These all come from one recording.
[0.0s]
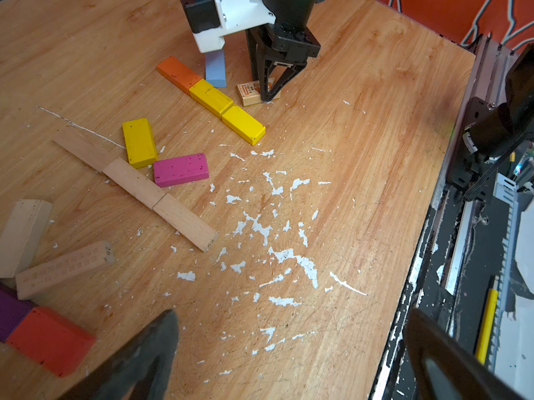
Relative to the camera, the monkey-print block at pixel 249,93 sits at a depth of 34.1 cm.
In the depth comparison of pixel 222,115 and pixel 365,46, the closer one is pixel 222,115.
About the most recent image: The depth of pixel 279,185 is 30.5 cm.
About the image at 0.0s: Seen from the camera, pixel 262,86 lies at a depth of 32.4 cm.
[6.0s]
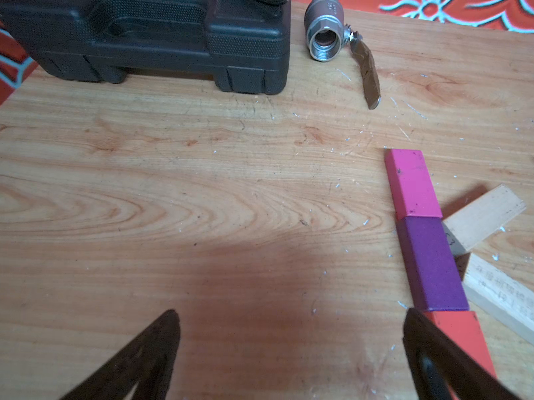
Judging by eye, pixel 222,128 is 21.5 cm from the camera.
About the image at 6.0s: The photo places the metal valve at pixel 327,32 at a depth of 24.9 cm.
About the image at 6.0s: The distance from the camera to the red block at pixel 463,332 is 12.3 cm.
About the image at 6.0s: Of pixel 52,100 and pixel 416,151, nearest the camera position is pixel 416,151.
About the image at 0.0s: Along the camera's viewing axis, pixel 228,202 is 29.4 cm out.
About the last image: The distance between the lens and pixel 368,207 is 17.7 cm.
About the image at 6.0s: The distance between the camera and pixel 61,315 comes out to 15.1 cm.
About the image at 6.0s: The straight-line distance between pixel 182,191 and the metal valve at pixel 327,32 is 23.1 cm.
